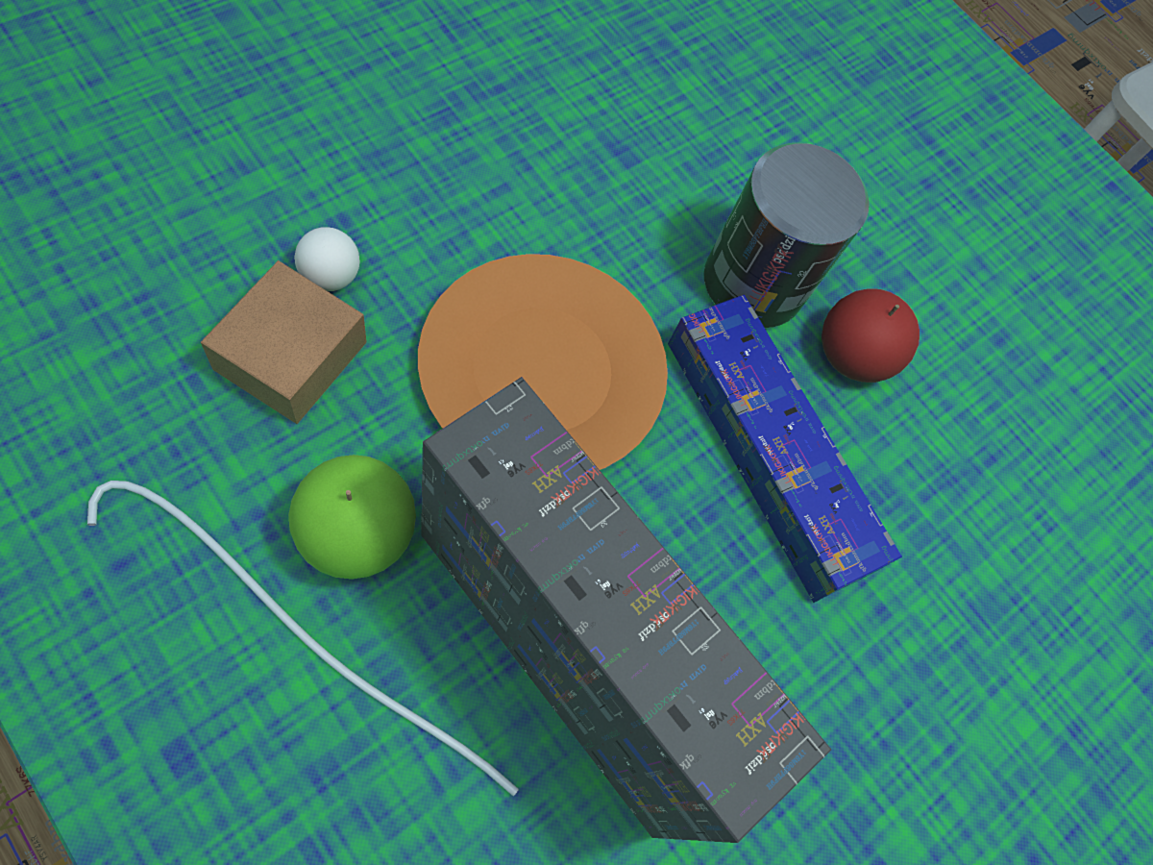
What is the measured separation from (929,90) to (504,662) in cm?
57.4

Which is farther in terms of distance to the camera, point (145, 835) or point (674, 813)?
point (145, 835)

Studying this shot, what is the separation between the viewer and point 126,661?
1.629 feet

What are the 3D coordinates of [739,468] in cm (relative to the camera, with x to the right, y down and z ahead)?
(10.5, 2.3, 59.5)

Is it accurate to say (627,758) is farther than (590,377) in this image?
No

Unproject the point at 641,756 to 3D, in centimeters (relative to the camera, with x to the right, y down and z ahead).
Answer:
(2.9, 14.6, 41.7)

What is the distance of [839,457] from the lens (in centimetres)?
57.0

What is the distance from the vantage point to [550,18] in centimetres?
72.2

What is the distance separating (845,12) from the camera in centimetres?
77.7

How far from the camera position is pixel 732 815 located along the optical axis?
1.219 ft

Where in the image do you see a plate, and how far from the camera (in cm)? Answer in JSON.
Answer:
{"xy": [550, 345], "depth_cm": 60.6}

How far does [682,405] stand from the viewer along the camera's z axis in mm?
609

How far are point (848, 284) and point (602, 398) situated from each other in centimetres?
21.1

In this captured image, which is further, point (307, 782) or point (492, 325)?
point (492, 325)

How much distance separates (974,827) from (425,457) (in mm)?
383

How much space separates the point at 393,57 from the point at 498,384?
0.28 metres

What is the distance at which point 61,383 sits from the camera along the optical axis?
54.9cm

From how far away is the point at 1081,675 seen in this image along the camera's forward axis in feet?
1.90
